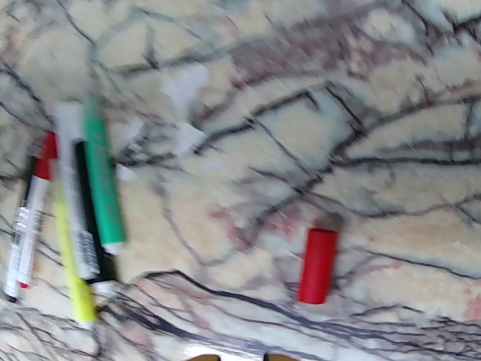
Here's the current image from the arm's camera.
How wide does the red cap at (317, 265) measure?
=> 16 millimeters
